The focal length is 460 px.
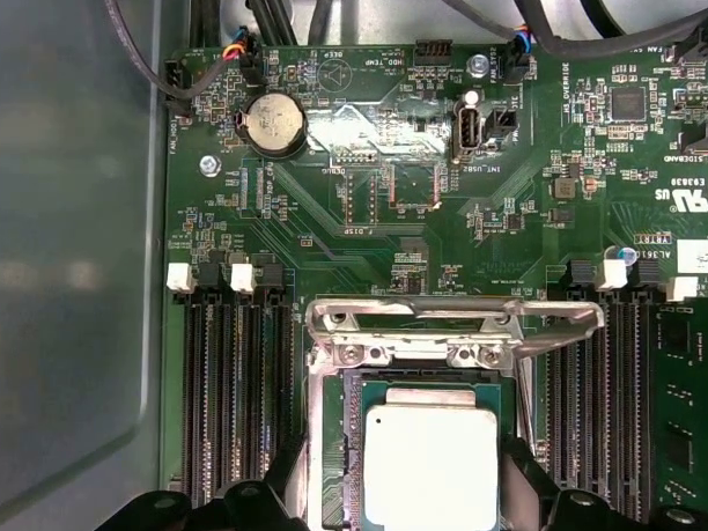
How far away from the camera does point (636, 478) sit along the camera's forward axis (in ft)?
0.48

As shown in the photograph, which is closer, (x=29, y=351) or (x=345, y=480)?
(x=29, y=351)

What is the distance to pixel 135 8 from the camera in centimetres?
14.6

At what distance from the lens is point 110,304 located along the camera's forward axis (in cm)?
13.3

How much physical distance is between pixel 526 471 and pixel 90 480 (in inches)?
4.62

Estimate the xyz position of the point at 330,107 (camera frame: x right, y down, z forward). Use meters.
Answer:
(-0.008, -0.056, 0.163)

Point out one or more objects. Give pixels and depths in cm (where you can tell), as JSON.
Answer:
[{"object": "green motherboard", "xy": [375, 207], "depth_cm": 16.0}, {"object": "cpu cover", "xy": [447, 324]}]

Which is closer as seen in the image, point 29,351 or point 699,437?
point 29,351

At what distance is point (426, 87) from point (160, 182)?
0.326 ft

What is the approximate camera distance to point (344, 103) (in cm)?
16.2

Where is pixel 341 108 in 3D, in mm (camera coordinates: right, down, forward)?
(-4, -55, 162)

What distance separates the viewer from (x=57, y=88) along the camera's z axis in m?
0.11

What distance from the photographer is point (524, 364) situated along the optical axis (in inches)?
6.00

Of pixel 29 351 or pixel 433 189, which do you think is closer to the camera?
pixel 29 351

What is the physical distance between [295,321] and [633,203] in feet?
0.40

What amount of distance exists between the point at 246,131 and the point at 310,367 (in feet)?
0.28

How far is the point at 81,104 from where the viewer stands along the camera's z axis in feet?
0.39

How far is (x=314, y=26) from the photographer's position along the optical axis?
0.586 feet
